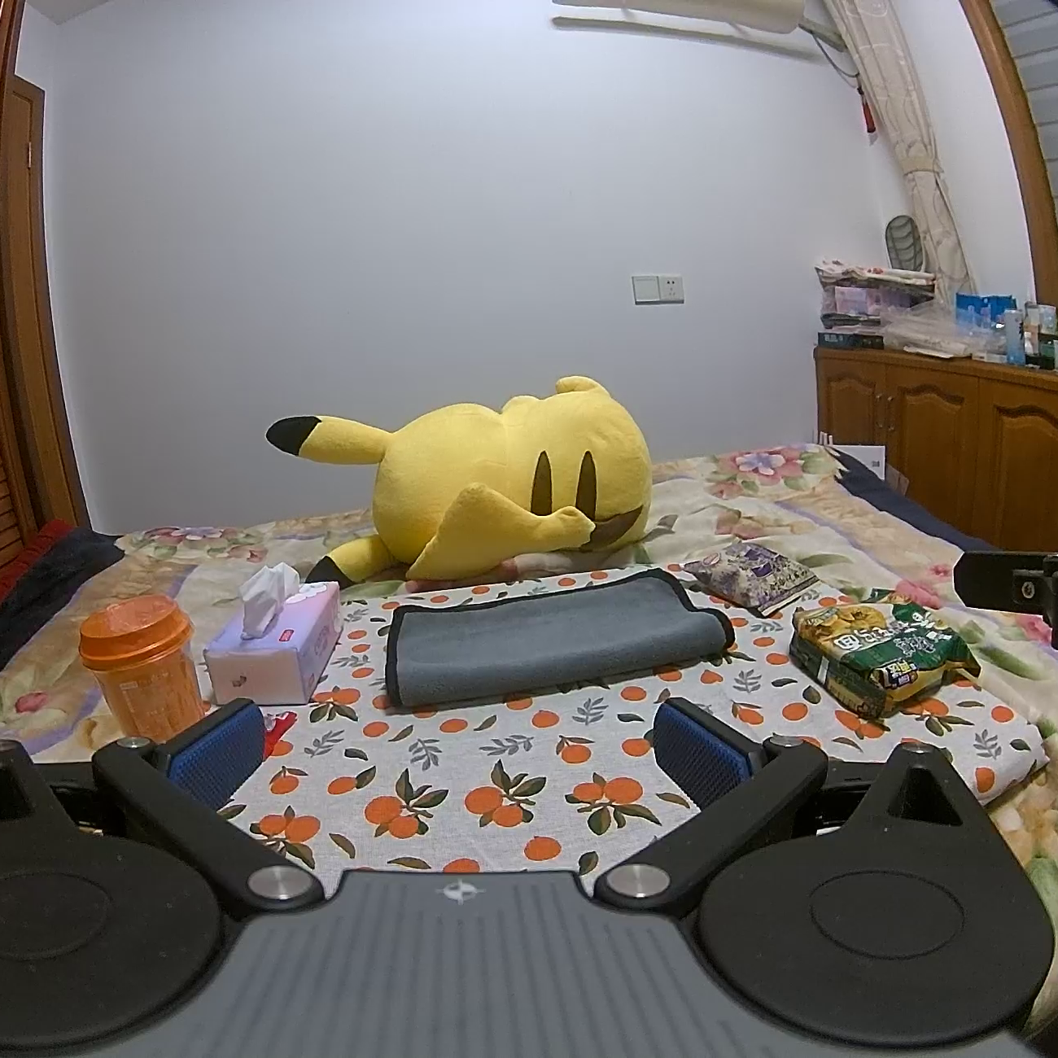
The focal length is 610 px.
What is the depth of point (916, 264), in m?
1.483
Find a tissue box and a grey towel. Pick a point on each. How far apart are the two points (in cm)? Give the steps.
Tissue box: pixel (278, 666), depth ~ 49.1 cm
Grey towel: pixel (636, 622), depth ~ 55.5 cm
Offset across the image ~ 32.0 cm
Depth offset = 55.5 - 49.1 = 6.4 cm
Distance = sqrt(offset across the image**2 + depth offset**2) = sqrt(32.0**2 + 6.4**2) = 32.6 cm
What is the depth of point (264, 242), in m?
1.607
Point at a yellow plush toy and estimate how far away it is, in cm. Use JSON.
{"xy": [478, 487], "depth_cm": 69.4}
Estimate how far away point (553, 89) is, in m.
1.481
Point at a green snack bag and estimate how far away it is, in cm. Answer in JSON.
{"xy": [880, 652], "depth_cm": 38.8}
